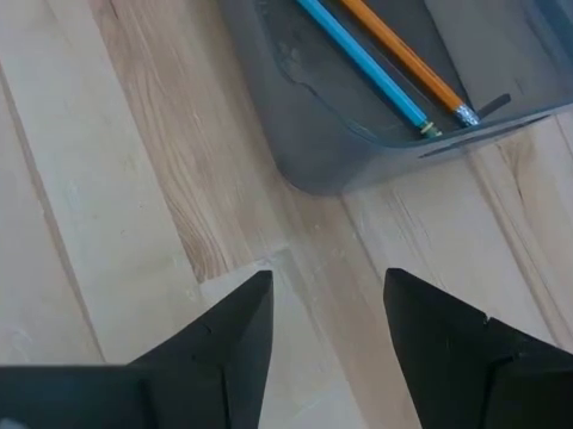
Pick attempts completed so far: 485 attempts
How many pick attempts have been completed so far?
485 pick attempts have been completed so far.
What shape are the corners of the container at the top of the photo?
The container's visible corner is rounded.
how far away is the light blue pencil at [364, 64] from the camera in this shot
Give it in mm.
210
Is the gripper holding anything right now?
No, the gripper's fingers are open with nothing between them.
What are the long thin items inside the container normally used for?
They are normally used for writing or drawing.
